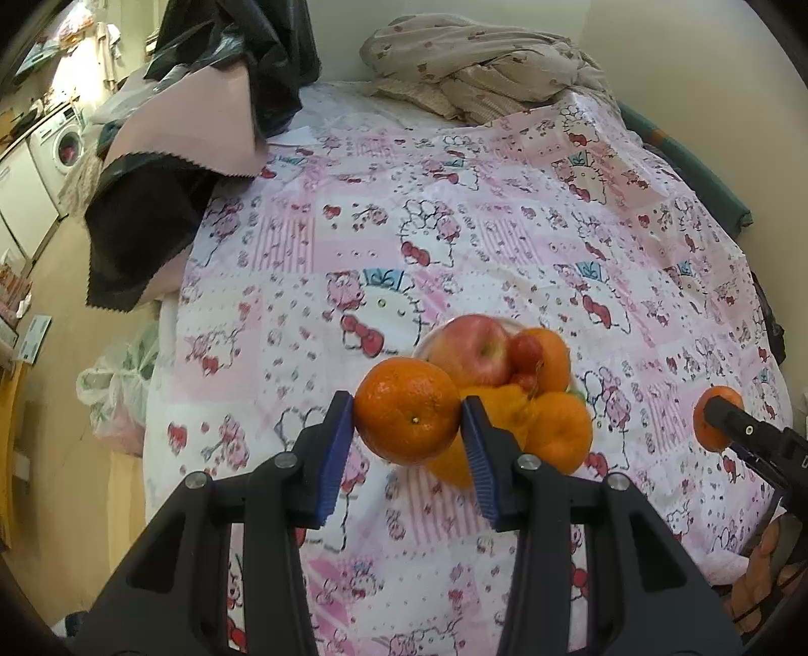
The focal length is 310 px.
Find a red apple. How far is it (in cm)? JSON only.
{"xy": [469, 349], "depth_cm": 27.0}
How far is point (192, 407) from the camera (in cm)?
25.5
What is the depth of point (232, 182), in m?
0.406
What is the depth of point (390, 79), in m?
0.821
